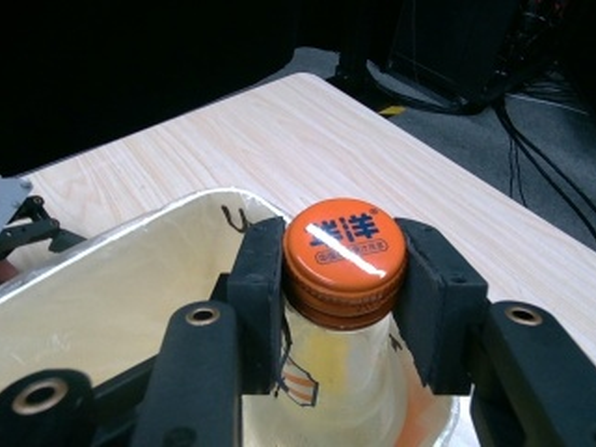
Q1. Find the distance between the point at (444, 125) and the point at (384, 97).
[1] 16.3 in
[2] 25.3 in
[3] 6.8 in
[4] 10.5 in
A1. 4

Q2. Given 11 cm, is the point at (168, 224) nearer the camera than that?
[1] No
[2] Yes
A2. 1

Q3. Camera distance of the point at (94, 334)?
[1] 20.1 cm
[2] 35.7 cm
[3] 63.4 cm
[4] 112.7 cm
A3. 1

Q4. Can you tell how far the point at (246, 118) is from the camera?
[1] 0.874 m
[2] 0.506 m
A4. 2

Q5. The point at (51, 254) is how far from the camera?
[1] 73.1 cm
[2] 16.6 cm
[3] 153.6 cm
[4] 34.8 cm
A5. 4

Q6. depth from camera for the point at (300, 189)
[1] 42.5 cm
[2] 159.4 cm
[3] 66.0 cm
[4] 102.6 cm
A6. 1

